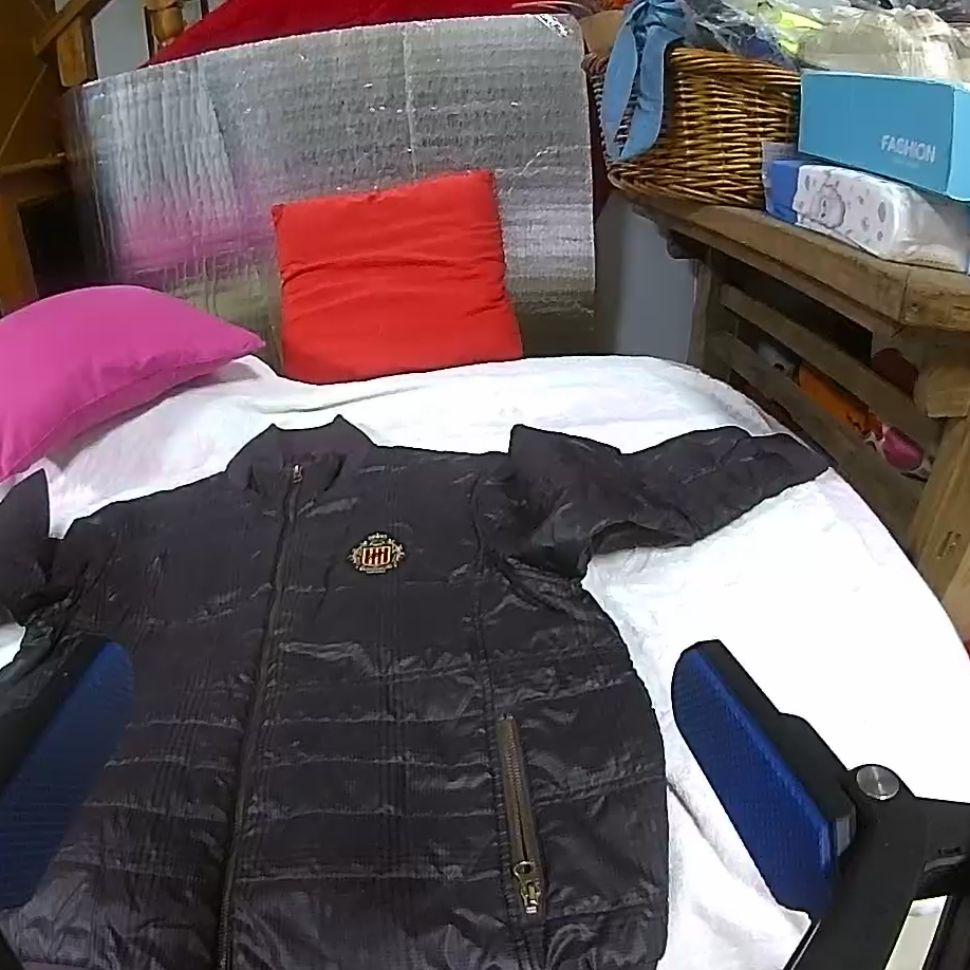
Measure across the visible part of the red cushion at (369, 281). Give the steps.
Actual size ≈ 39.4 cm
Edge pixels: (282, 293), (503, 263)
Apparent size = sqrt((503 - 282)^2 + (293 - 263)^2) = 223 px
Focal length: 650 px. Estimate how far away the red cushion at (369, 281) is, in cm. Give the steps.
Distance from the camera = focal length * actual size / apparent size = 650 * 39.4 / 223 = 114.8 cm
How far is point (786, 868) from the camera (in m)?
0.063
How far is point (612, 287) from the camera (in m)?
1.261
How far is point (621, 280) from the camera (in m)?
1.253
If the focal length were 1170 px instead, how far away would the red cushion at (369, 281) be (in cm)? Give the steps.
Distance from the camera = focal length * actual size / apparent size = 1170 * 39.4 / 223 = 206.7 cm
